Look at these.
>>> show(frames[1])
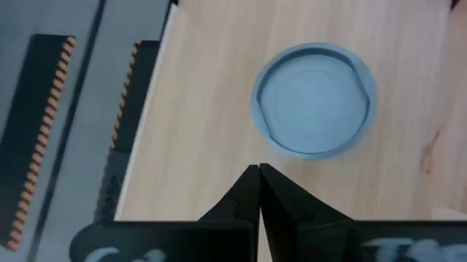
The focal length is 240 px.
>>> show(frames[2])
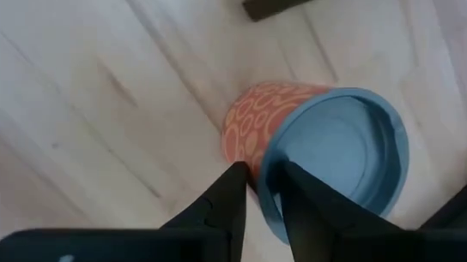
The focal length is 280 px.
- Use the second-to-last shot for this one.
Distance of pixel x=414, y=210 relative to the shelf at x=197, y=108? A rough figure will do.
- ~17 cm
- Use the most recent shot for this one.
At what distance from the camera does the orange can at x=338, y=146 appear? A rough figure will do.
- ~11 cm
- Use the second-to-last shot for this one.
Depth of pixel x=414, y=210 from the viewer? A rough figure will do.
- ~16 cm
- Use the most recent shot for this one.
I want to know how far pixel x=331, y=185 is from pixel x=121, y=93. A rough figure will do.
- ~10 cm
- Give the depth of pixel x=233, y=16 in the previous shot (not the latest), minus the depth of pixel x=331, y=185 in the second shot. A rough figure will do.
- 6 cm
